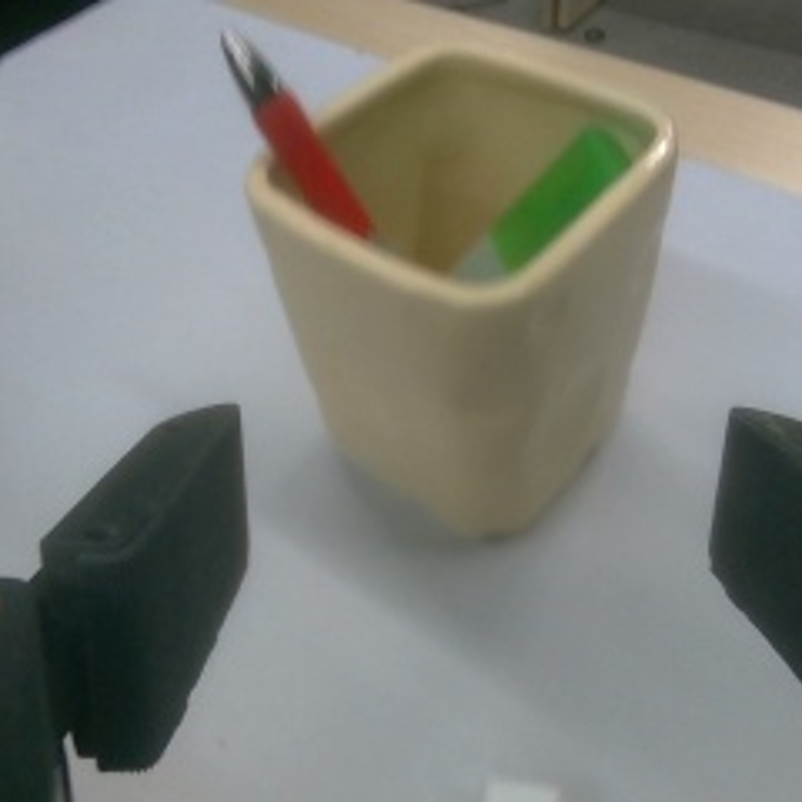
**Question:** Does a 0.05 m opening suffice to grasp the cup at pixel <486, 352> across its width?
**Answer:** nope

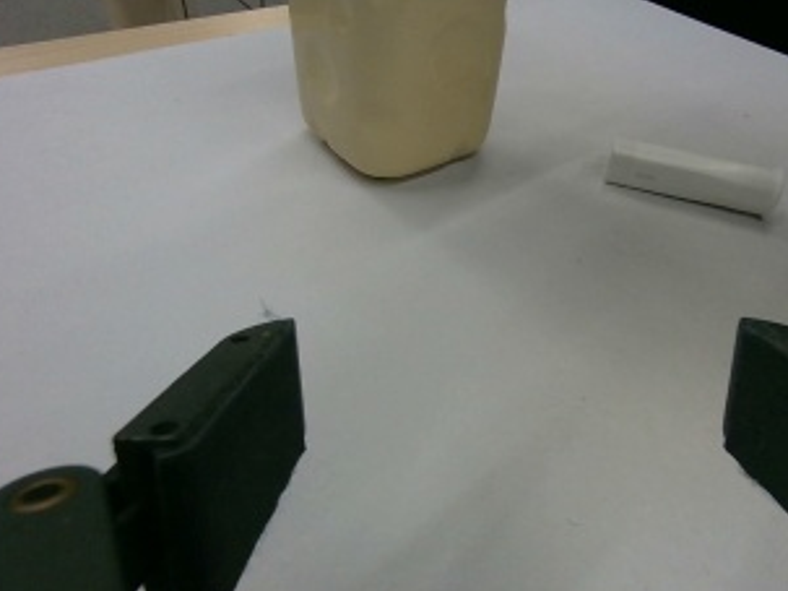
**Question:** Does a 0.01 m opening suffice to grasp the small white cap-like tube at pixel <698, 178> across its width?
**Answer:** nope

